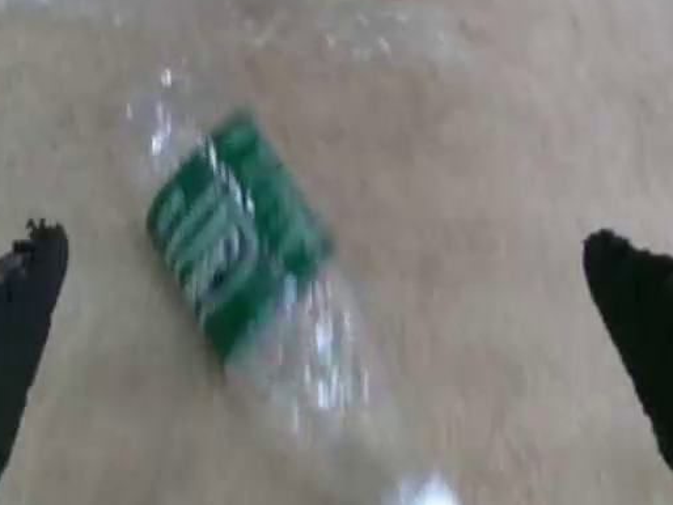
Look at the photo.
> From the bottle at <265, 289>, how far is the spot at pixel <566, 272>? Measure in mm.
Around 218 millimetres.
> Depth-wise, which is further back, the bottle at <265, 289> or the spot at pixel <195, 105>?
The spot at pixel <195, 105>.
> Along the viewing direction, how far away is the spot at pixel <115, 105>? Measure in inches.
Around 12.1 inches.
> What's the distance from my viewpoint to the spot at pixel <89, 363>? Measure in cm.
Around 24.8 centimetres.
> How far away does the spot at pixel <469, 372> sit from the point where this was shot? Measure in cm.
Around 32.4 centimetres.
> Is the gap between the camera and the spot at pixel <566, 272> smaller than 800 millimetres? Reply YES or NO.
YES.
